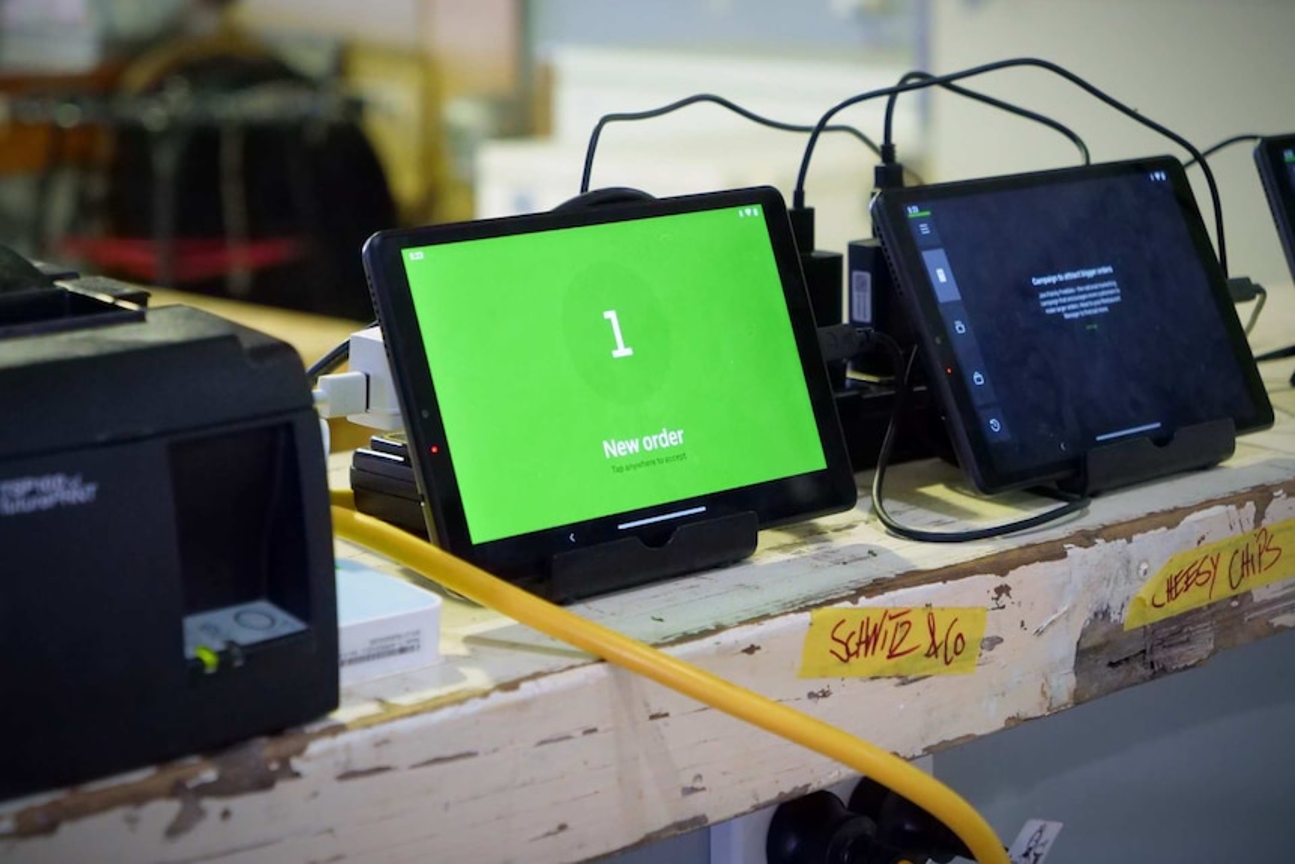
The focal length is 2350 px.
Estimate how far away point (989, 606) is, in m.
1.029
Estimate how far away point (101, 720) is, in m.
0.825
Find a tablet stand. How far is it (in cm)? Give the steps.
Pixel: (651, 558)
Opposite edges: (547, 586), (757, 531)
Size in the image = √((757 - 547)² + (586 - 531)²) = 217 px
True size ≈ 9.2 cm
Depth = focal length · true size / size in the image = 2350 · 9.2 / 217 = 99.6 cm
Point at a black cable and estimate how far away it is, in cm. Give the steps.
Pixel: (1014, 63)
Opposite edges: (834, 105), (1198, 151)
Size in the image = √((1198 - 834)² + (151 - 105)²) = 367 px
True size ≈ 18.6 cm
Depth = focal length · true size / size in the image = 2350 · 18.6 / 367 = 119.1 cm
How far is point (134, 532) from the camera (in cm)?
82.3
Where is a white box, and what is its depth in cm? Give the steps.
Pixel: (383, 624)
Opposite edges: (343, 559), (410, 669)
Size in the image = √((410 - 343)² + (669 - 559)²) = 129 px
True size ≈ 5.0 cm
Depth = focal length · true size / size in the image = 2350 · 5.0 / 129 = 91.1 cm
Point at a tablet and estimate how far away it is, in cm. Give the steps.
Pixel: (607, 373)
Opposite edges: (395, 368), (824, 377)
Size in the image = √((824 - 395)² + (377 - 368)²) = 429 px
True size ≈ 18.2 cm
Depth = focal length · true size / size in the image = 2350 · 18.2 / 429 = 99.7 cm
